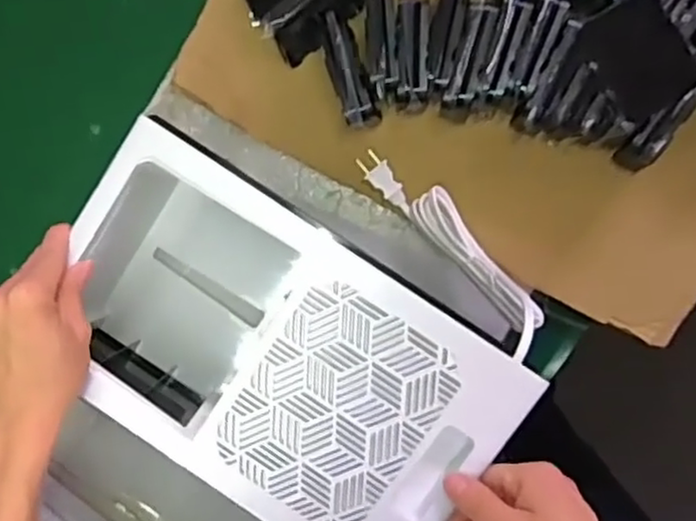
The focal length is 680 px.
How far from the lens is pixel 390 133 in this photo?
61.1cm

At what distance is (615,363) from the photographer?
1663mm

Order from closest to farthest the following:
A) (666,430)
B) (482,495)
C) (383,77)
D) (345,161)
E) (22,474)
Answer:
(22,474)
(482,495)
(383,77)
(345,161)
(666,430)

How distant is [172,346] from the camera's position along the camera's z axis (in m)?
0.63

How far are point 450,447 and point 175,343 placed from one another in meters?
0.28

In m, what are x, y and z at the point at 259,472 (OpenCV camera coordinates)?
(-0.067, 0.158, 0.487)

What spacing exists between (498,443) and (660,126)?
0.27m

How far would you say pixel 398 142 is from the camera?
0.61 metres

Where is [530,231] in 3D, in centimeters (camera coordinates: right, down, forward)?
(15.8, -2.4, 63.1)

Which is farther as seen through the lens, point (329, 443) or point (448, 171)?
point (448, 171)

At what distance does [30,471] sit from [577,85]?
48.9 cm

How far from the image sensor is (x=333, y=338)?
0.48 meters

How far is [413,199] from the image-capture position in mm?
612

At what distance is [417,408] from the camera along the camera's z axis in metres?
0.48

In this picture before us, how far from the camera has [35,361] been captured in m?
0.42

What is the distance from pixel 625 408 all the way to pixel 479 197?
1237 mm

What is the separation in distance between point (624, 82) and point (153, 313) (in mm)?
443

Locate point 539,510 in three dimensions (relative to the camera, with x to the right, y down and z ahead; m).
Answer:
(0.120, 0.161, 0.441)

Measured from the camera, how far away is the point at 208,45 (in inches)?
23.76

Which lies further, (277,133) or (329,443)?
(277,133)

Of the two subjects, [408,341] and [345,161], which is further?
[345,161]

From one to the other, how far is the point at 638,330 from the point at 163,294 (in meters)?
0.43

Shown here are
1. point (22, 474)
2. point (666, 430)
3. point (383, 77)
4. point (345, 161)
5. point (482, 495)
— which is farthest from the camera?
point (666, 430)
